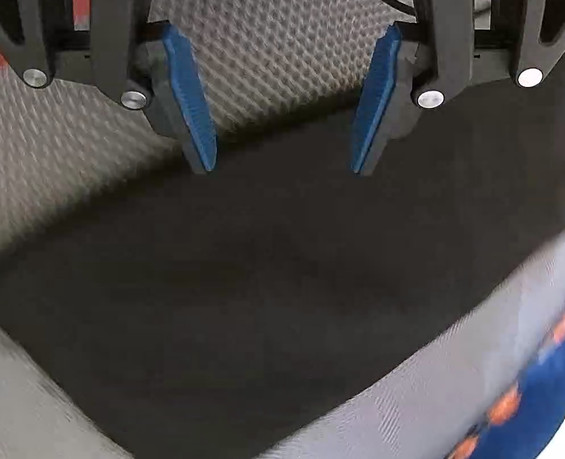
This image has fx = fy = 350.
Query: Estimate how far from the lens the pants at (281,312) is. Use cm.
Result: ~18.6 cm
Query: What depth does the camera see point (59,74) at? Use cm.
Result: ~6.8 cm
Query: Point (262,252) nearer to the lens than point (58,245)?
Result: no
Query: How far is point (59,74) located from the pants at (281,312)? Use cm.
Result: ~15.4 cm
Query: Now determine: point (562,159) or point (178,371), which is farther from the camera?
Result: point (562,159)
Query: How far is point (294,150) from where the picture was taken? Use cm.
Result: ~16.5 cm
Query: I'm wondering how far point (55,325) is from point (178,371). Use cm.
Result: ~6.8 cm
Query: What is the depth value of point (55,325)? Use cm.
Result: ~13.3 cm
